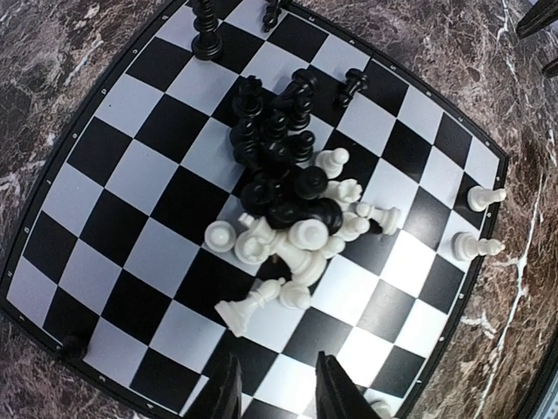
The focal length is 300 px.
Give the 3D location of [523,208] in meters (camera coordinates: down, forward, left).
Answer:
(-0.002, 0.206, -0.231)

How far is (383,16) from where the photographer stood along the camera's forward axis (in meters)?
0.203

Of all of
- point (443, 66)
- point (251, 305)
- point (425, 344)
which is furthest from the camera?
point (443, 66)

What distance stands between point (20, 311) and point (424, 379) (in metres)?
0.263

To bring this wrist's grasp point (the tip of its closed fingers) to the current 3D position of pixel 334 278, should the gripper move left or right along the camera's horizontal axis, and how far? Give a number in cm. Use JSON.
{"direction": "right", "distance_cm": 3.2}

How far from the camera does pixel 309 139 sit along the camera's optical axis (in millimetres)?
140

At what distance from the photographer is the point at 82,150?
146 millimetres

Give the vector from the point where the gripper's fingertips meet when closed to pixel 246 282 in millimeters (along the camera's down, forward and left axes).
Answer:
(-17, 60, 16)

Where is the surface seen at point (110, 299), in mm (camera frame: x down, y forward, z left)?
(48, 141, 87)

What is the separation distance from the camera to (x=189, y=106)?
0.157m

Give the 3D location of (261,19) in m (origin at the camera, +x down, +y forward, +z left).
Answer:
(-0.125, 0.169, 0.007)

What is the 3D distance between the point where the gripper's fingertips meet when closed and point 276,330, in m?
0.060

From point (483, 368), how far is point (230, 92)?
0.289 meters

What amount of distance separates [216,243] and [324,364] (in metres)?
0.082

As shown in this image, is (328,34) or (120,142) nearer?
(120,142)

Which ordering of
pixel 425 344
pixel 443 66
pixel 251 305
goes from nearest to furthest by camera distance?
pixel 251 305
pixel 425 344
pixel 443 66

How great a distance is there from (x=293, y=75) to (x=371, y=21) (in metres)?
0.113

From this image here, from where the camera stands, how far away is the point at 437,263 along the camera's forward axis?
0.169m

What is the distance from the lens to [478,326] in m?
0.189

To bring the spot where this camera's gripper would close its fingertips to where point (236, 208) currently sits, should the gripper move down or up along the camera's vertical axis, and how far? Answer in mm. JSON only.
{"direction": "up", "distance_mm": 55}

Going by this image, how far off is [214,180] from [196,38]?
86 millimetres

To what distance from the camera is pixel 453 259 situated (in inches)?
6.74

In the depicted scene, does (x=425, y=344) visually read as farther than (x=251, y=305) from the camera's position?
Yes

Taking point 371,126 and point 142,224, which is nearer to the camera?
point 142,224

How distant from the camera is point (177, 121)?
0.155 meters

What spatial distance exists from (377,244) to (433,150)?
7.7 cm

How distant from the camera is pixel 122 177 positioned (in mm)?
148
